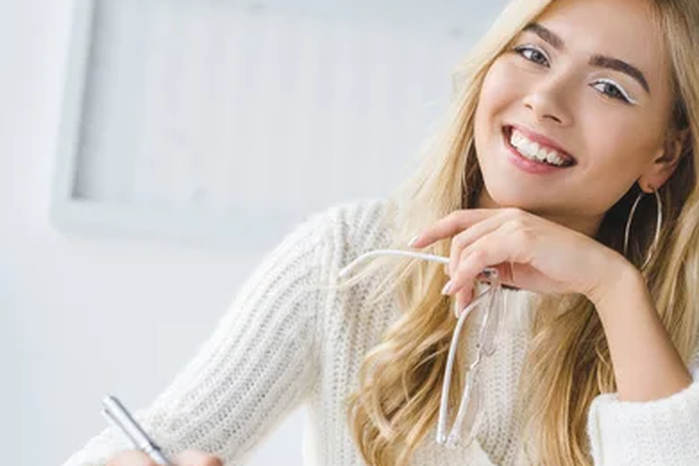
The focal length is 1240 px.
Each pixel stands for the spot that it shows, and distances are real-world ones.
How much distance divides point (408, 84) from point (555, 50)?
1.08 meters

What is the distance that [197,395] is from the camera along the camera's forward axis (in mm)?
1304

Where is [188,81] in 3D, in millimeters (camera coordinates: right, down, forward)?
(-314, -296, 2426)

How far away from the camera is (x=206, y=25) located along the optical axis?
244 cm

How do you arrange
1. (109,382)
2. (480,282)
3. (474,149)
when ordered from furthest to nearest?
(109,382), (474,149), (480,282)

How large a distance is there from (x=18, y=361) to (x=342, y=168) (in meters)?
0.72

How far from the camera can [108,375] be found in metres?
2.37

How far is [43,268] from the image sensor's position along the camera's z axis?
7.78ft

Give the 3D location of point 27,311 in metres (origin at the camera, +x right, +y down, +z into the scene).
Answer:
(-0.61, 0.15, 2.37)

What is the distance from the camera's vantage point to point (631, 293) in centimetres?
122

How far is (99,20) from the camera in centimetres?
241

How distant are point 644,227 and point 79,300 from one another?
1.21m

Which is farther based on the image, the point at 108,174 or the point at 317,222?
the point at 108,174

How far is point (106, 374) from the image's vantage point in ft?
7.76

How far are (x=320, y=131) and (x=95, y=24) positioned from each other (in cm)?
48

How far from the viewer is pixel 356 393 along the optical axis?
1404mm

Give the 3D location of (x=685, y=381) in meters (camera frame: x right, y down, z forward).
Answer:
(0.32, 0.14, 1.17)

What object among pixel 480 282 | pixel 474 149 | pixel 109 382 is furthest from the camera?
pixel 109 382

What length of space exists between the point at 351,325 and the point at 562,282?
31 centimetres

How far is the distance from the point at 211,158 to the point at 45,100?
34 centimetres

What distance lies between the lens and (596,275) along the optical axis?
4.02 feet

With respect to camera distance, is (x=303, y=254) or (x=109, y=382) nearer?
(x=303, y=254)

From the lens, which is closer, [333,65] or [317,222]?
[317,222]
